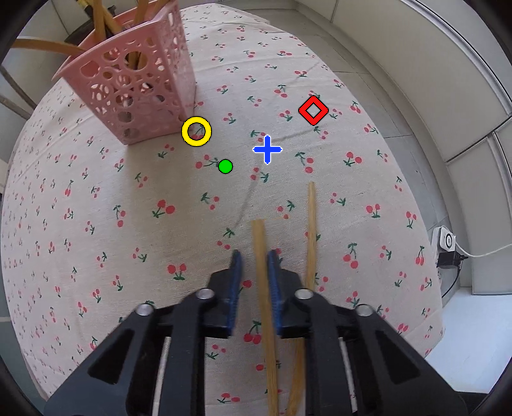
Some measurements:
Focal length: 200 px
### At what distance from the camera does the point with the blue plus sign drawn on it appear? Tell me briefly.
Close to 14.4 cm.

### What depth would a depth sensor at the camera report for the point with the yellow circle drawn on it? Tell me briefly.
Looks like 14.7 cm.

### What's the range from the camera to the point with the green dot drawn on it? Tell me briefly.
Estimated at 14.0 cm.

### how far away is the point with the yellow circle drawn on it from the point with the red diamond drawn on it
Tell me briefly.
I get 10.3 cm.

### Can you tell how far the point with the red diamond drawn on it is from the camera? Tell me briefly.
Depth: 15.5 cm.

